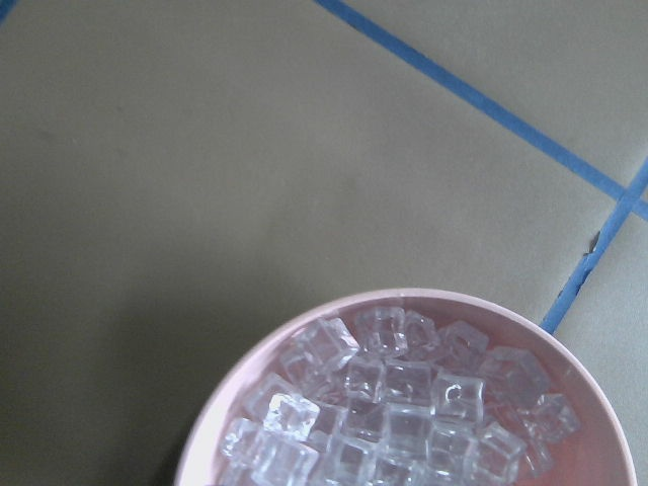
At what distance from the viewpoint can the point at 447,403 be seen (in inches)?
9.44

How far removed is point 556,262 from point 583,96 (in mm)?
110

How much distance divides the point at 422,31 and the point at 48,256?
27.9cm

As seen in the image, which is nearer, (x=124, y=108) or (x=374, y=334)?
(x=374, y=334)

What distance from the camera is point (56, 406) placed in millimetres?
293

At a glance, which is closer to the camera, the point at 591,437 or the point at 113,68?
the point at 591,437

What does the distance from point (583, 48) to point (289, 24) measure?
0.633 ft

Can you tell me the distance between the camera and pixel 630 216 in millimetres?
305

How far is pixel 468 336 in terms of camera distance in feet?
0.818

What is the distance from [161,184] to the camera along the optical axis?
29.8 cm

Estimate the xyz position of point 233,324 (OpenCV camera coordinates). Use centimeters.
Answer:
(-5.8, 5.3, 29.7)

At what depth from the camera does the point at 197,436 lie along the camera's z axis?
0.199 metres

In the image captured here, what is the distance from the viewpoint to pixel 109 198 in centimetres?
29.6

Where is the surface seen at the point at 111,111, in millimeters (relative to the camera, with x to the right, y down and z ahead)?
(-136, -83, 298)

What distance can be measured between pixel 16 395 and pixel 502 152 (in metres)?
0.345

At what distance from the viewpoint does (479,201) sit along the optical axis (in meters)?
0.302

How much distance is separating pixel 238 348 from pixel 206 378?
27 millimetres

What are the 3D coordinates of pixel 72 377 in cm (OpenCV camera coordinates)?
(-15.9, 8.5, 29.4)

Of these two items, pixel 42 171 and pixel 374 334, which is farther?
pixel 42 171

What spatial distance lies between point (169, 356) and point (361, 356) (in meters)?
0.129

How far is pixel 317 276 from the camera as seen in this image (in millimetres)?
299
